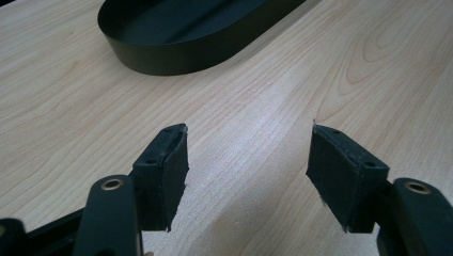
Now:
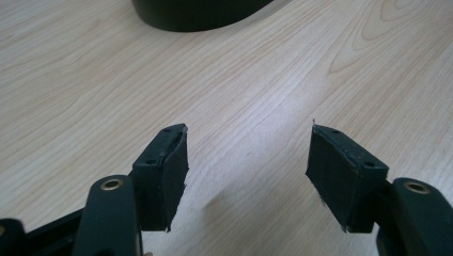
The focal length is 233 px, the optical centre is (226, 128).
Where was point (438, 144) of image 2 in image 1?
hidden
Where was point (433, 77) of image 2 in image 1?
[421, 125]
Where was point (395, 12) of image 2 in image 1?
[378, 52]
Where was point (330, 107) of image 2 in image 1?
hidden
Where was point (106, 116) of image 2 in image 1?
[81, 178]
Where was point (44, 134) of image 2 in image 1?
[10, 202]
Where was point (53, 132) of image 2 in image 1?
[22, 199]
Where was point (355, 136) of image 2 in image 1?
hidden
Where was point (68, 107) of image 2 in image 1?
[40, 166]
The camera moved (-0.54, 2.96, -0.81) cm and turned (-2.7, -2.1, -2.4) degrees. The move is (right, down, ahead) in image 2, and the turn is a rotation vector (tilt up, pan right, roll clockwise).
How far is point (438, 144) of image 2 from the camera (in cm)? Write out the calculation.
In image 1: hidden, so can't triangulate
Depth by eye ≈ 12.2 cm
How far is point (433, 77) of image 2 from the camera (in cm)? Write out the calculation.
In image 1: (421, 125)
Lens distortion: small
Without the rotation = (421, 125) rotated by (2.7, 2.1, 2.4) degrees = (436, 122)
Shift in y = 122 - 77 = 45 px
Pixels from centre = 122 - 128 = -6 px
Depth = (focal length × move down - pixels from centre × move ahead) / shift = (233 × 2.96 - (-6) × (-0.81)) / 45 = (689.68 - 4.86) / 45 = 684.82 / 45 = 15.2 cm
